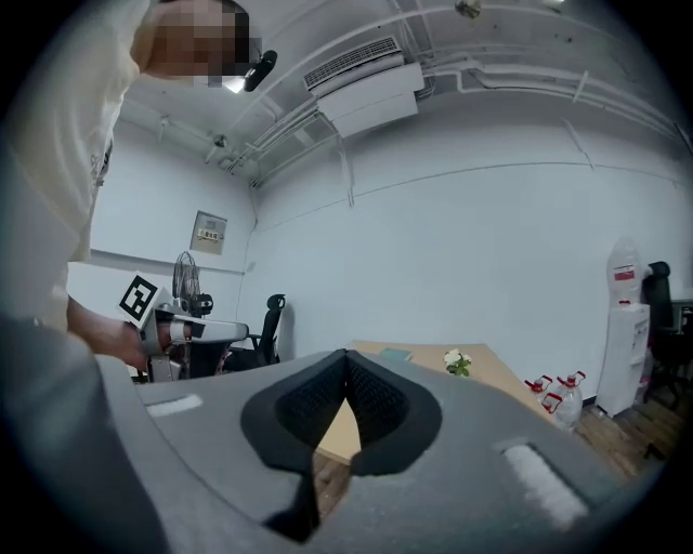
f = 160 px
### Pixel [379, 321] is how far from the plant near [457, 364]?
0.80 m.

### Say the depth of the plant near [457, 364].
0.46 m.

### what depth is pixel [279, 200] at
2.10 m.

